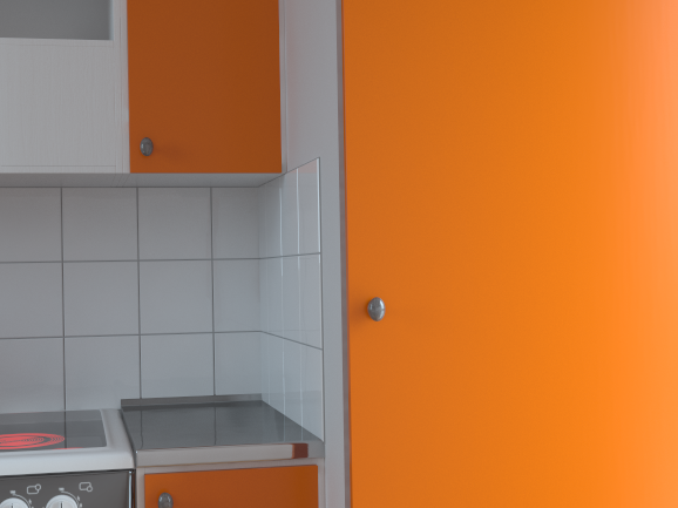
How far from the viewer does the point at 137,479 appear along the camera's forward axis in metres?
1.93

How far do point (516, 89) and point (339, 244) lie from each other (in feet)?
1.35

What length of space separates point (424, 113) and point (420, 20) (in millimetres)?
159

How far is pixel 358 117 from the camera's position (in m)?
1.78

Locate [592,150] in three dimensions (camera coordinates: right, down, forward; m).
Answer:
(0.44, -0.18, 1.84)

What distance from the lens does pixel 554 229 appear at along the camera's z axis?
1.83m

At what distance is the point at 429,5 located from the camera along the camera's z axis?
1.80 metres

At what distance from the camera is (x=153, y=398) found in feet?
8.50

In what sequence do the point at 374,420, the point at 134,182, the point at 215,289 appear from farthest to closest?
1. the point at 215,289
2. the point at 134,182
3. the point at 374,420

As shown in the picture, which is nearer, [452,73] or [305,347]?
[452,73]

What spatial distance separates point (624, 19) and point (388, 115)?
45cm

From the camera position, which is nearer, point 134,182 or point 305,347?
point 305,347

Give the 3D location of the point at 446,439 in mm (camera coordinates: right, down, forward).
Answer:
(184, 318, 1792)

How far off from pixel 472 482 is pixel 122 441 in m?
0.70

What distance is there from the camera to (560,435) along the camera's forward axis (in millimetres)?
1826

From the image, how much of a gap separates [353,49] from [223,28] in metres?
0.61

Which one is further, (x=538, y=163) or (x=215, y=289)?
(x=215, y=289)

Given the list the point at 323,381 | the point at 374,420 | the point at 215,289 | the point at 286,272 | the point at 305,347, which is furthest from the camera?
the point at 215,289

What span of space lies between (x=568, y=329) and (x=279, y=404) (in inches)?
32.7

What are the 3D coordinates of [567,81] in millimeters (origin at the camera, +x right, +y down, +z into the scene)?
(395, -299, 1838)

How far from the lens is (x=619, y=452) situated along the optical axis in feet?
6.05

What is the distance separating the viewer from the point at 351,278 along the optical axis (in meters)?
1.77

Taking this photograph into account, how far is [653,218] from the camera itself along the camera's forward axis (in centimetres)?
186
